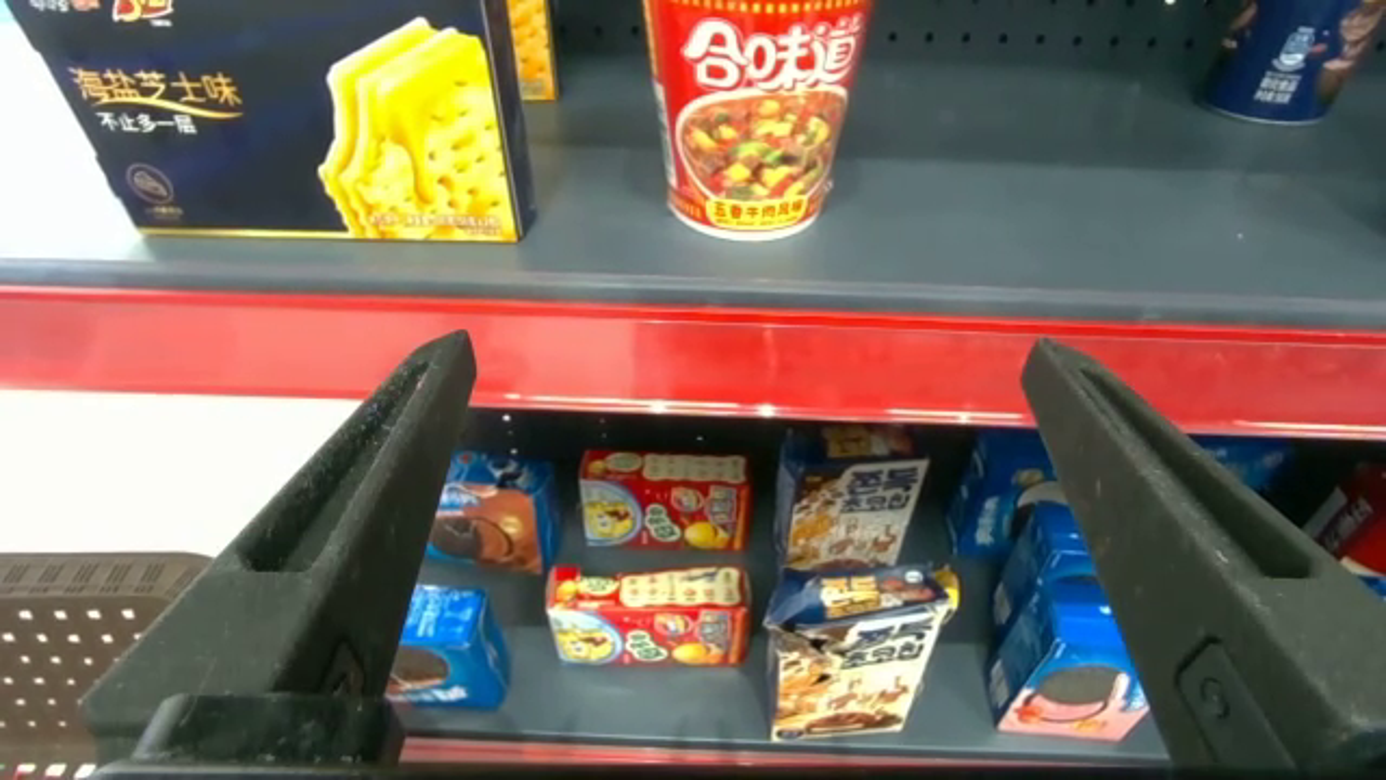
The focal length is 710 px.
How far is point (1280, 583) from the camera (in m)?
0.078
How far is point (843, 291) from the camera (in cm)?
26.6
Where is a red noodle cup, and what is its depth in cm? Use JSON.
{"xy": [752, 61], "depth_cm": 24.0}
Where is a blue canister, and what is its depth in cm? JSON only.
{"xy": [1296, 42], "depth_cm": 37.7}
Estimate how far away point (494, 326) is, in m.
0.266
